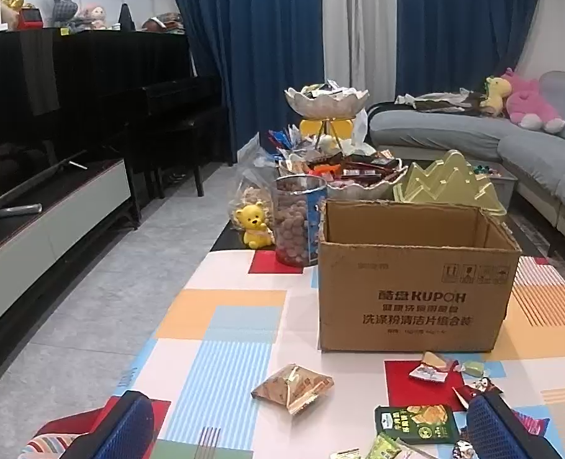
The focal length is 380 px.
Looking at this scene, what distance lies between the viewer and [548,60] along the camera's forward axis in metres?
2.367

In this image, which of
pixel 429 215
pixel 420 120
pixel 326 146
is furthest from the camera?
pixel 420 120

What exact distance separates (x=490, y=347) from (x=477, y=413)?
0.404 m

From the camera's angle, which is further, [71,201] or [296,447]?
[71,201]

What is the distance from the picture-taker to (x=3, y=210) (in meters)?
1.243

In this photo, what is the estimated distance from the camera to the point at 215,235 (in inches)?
70.82

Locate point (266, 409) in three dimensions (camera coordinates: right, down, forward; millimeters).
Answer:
(-20, 197, 389)

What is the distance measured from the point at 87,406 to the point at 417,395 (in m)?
0.909

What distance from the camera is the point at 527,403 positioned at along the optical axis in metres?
0.344

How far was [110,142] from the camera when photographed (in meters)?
1.846

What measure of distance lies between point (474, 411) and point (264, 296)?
510 mm

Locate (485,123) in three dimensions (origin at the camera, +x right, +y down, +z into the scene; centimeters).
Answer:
(120.8, -68.3, 203.1)

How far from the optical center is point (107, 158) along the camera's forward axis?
6.125 ft

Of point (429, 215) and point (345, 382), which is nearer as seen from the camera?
point (345, 382)

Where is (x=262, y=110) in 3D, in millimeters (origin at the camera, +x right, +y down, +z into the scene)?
(-163, -921, 2847)

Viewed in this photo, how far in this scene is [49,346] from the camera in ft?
3.681

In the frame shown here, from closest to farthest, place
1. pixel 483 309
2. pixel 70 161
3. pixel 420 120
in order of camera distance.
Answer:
1. pixel 483 309
2. pixel 70 161
3. pixel 420 120

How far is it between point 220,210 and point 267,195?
4.577ft

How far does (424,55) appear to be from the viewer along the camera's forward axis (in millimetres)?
2582

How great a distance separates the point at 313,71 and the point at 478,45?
4.306 ft

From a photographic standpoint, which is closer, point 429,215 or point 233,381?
point 233,381

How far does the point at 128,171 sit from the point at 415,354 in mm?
1763

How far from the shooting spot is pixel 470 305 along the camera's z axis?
1.313 feet
